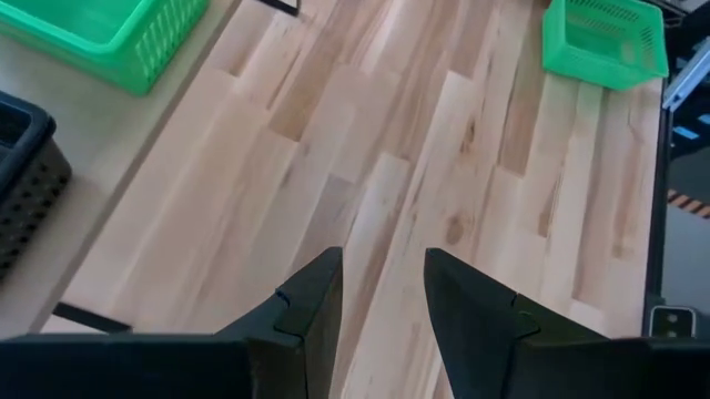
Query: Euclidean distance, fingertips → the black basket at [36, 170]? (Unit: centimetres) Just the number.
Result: 16.8
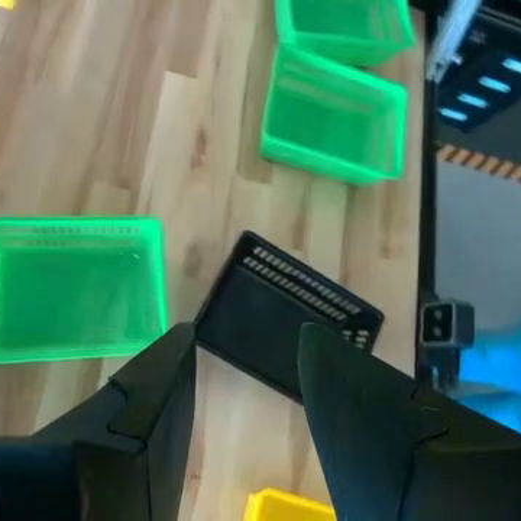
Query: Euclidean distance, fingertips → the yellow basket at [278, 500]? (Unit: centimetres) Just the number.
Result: 34.9
